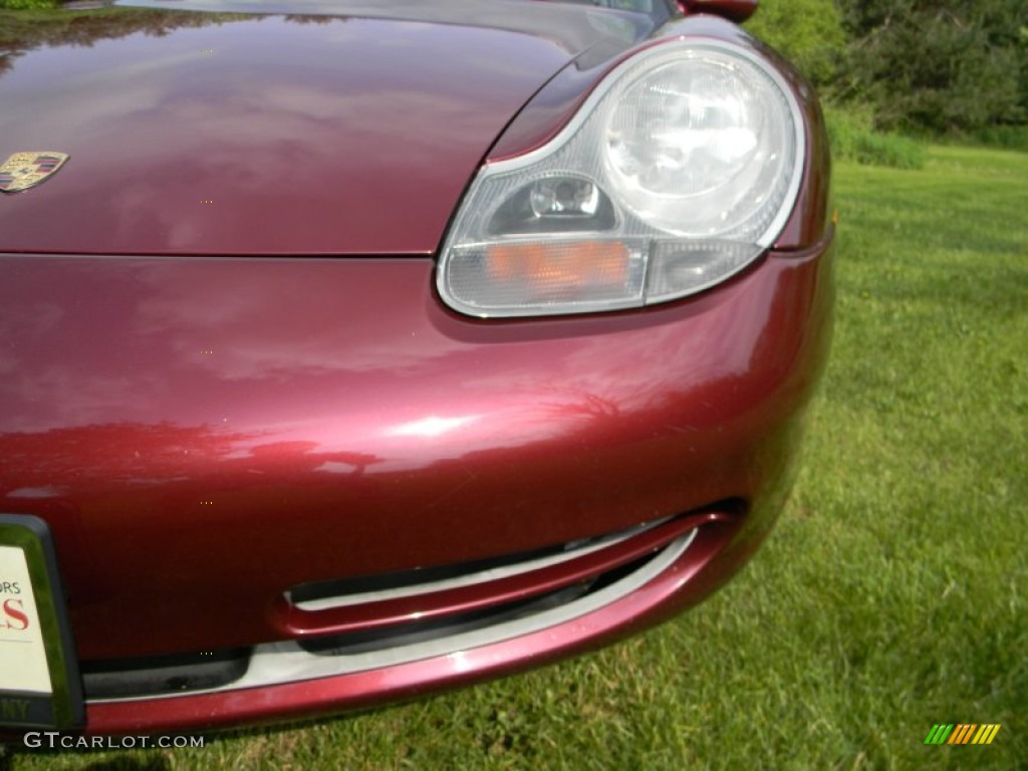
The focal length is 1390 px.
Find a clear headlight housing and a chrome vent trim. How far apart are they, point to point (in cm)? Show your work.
Clear headlight housing: pixel (634, 190), depth ~ 140.2 cm
Chrome vent trim: pixel (452, 647), depth ~ 135.3 cm
Difference in the image plane ~ 48.8 cm
Depth difference = 140.2 - 135.3 = 4.9 cm
Total distance = sqrt(difference in the image plane**2 + depth difference**2) = sqrt(48.8**2 + 4.9**2) = 49.0 cm
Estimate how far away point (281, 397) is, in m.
1.215
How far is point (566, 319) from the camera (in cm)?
130.9
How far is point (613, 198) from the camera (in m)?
1.391
